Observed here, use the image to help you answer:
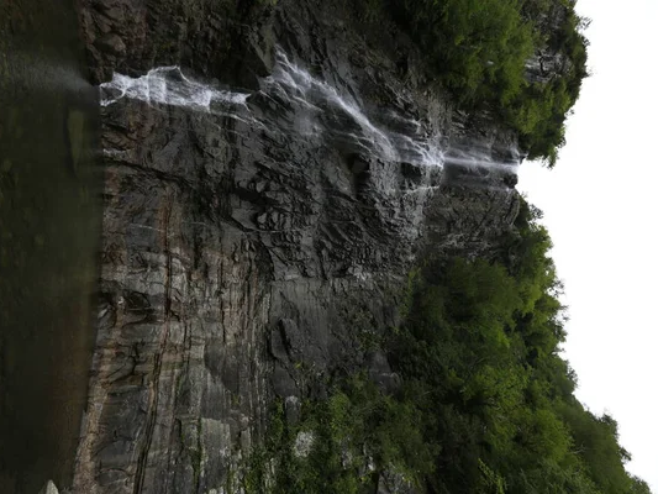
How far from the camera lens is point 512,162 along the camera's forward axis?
20851 mm

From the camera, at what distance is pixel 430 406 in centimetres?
1614

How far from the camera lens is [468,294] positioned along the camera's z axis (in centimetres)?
1998

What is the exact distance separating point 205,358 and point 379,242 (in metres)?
8.21

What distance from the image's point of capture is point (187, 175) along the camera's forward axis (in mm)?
11347

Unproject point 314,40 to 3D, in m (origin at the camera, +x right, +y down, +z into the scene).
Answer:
(-0.46, -6.39, 13.67)

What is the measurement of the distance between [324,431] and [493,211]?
42.8 ft

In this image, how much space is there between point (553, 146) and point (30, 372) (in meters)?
24.0

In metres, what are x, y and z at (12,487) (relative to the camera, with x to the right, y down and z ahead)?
(-4.70, 3.57, 6.42)

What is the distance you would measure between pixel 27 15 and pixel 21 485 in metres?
7.60

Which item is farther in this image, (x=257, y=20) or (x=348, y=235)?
(x=348, y=235)

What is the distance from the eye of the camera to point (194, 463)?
9.99 m

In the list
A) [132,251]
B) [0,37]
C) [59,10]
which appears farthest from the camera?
[132,251]

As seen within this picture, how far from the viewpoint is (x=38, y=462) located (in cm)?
713

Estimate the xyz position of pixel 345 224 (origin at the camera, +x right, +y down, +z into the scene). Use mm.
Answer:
(553, -798, 15495)

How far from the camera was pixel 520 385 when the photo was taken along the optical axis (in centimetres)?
1833

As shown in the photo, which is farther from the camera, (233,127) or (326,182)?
(326,182)

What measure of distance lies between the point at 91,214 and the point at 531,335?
23.2 metres

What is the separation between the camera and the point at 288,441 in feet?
39.9

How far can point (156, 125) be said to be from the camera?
1087 cm

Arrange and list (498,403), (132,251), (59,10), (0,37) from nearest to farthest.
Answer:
(0,37) → (59,10) → (132,251) → (498,403)

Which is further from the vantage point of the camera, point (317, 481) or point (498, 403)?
point (498, 403)

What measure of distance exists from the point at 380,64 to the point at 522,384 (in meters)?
13.9
